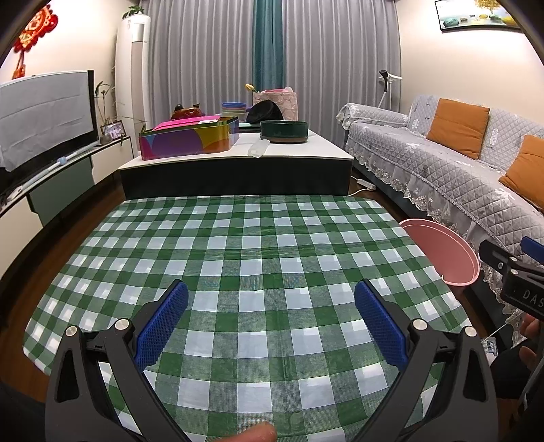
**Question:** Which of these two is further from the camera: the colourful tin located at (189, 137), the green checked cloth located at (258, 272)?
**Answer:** the colourful tin

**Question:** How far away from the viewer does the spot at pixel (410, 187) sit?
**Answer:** approximately 0.857 m

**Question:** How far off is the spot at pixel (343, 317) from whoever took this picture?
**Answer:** approximately 0.216 m

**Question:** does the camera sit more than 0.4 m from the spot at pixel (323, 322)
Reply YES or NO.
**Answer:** NO

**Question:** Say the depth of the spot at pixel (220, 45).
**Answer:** approximately 1.551 m

